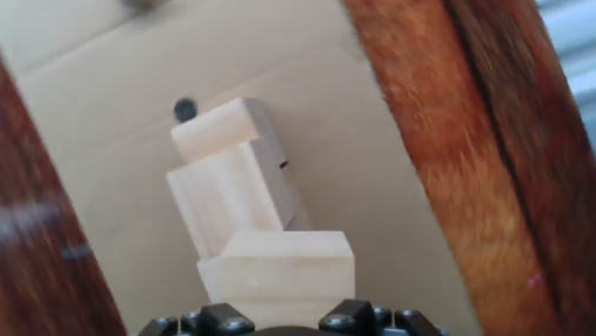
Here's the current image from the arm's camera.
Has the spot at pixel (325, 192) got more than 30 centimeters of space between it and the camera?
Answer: Yes
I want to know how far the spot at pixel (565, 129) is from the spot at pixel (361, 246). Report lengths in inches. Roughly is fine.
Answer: Measured in 3D, the distance from the spot at pixel (565, 129) to the spot at pixel (361, 246) is 7 inches.
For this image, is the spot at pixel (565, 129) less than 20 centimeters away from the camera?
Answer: No
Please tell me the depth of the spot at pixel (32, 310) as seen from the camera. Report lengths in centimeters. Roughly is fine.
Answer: Looking through the camera, the spot at pixel (32, 310) is about 50 centimeters away.
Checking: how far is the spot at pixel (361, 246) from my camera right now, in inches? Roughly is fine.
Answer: The estimated depth of the spot at pixel (361, 246) from the camera is 17 inches.
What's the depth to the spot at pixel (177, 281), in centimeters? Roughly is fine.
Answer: From the viewpoint of this photo, the spot at pixel (177, 281) is 47 centimeters away.
